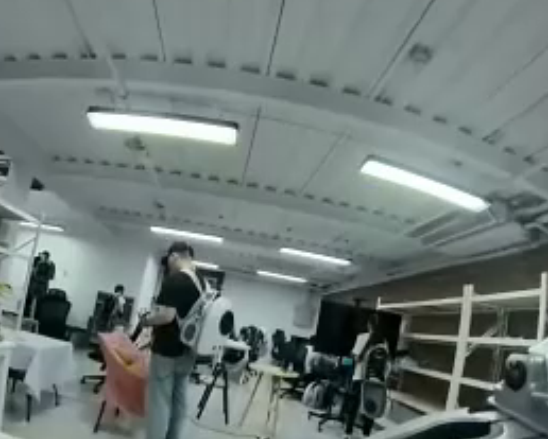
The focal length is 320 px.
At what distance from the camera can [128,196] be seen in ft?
14.632

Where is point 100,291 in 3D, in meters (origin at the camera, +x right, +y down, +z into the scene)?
(-2.592, 1.018, 4.269)

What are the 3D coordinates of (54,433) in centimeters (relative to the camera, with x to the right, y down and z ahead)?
(-166.5, 161.8, 171.2)

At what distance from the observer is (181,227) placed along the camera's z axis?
15.544 feet

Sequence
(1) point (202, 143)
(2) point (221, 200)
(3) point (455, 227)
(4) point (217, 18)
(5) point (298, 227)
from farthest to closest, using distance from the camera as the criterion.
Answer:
(5) point (298, 227) → (2) point (221, 200) → (3) point (455, 227) → (1) point (202, 143) → (4) point (217, 18)

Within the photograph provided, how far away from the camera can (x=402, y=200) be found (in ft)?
12.731

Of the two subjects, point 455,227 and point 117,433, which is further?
point 455,227

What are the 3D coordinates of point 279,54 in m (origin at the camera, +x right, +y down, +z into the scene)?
(0.065, -1.098, 2.137)

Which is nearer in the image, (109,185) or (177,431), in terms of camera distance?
(177,431)

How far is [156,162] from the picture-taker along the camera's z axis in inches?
145.95

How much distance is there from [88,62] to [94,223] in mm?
3062

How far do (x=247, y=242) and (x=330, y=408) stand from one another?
2751 millimetres

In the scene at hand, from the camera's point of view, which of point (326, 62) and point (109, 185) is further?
point (109, 185)

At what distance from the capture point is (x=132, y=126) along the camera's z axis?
2.388 m

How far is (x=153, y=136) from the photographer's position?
320.0 cm

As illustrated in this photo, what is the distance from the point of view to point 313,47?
6.779ft

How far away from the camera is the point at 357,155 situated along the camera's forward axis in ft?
10.477

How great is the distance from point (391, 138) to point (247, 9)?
1.571 m

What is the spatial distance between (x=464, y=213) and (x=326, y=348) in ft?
7.602

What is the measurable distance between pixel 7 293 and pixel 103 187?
2185 millimetres

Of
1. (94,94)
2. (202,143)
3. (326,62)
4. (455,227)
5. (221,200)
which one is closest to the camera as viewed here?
(326,62)

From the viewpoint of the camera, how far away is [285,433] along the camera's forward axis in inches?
127.55

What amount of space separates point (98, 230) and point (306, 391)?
4.249 m
